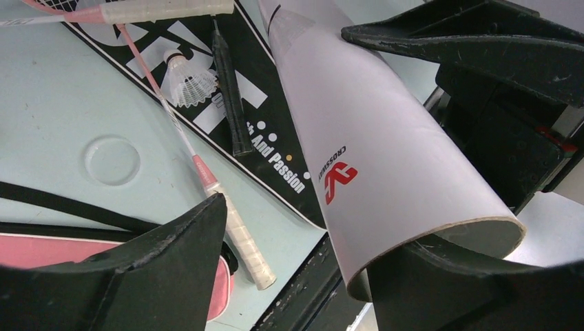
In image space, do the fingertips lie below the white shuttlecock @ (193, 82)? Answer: Yes.
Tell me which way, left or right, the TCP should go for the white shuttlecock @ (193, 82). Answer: From what I can see, left.
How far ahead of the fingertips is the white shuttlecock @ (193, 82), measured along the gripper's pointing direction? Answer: Approximately 281 millimeters.
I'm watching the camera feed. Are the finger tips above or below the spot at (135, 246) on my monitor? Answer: The finger tips appear above the spot at (135, 246) in the image.
